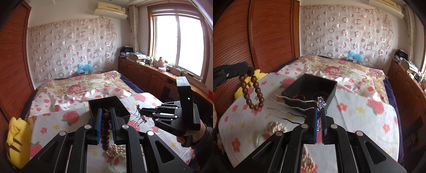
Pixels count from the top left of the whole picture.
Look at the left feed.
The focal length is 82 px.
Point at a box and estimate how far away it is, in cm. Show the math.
Pixel: (97, 103)
Edges: (88, 103), (126, 109)
Size in pixels = √((126 - 88)² + (109 - 103)²) = 38 px
Physical size ≈ 15.6 cm
Distance = focal length · physical size / size in pixels = 82 · 15.6 / 38 = 33.7 cm
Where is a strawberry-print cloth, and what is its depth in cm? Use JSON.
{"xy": [74, 126], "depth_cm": 27.8}
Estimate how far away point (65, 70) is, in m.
1.833
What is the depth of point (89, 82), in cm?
123.0
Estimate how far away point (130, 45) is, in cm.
204.8
